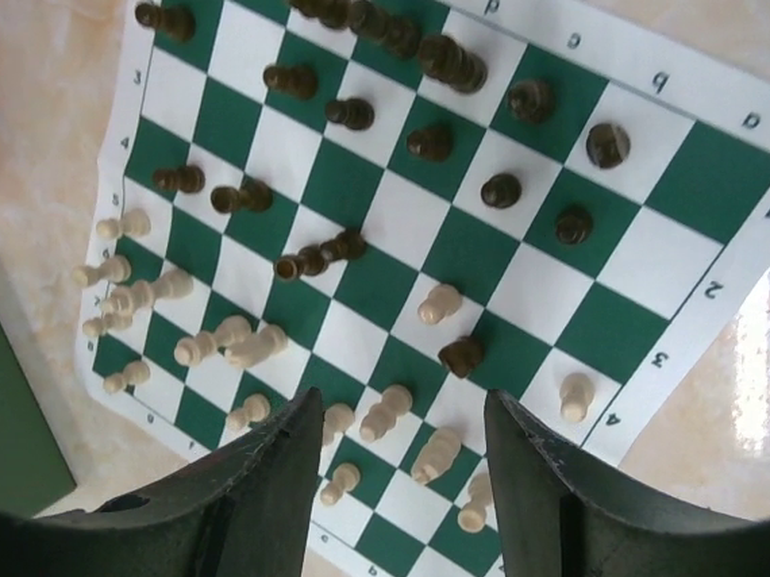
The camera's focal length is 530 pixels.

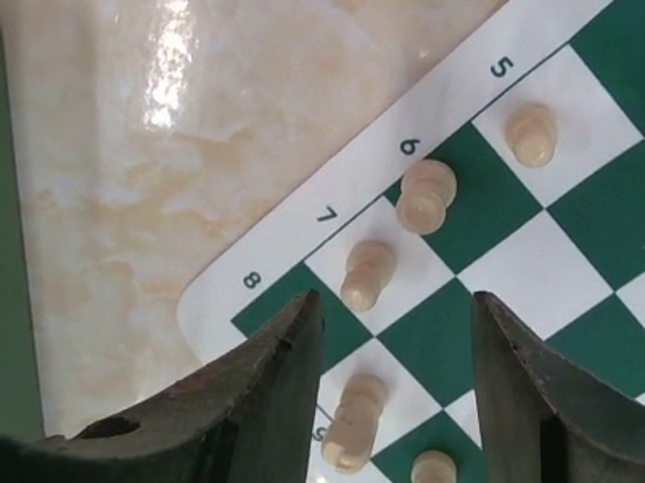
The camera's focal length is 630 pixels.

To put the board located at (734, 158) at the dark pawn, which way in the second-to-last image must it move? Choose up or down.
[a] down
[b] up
[b]
